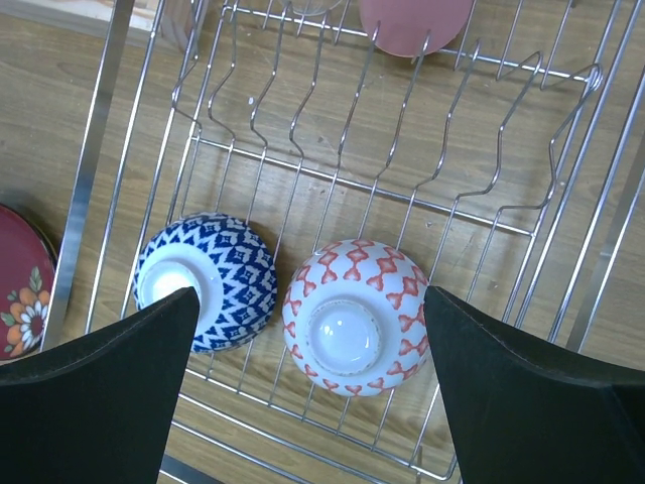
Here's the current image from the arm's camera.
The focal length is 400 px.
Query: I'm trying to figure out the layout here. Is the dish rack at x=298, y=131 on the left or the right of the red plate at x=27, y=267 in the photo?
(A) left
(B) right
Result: (B)
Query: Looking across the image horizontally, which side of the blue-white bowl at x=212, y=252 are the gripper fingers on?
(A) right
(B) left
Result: (A)
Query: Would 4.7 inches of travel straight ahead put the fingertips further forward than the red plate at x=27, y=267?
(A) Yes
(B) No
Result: (B)
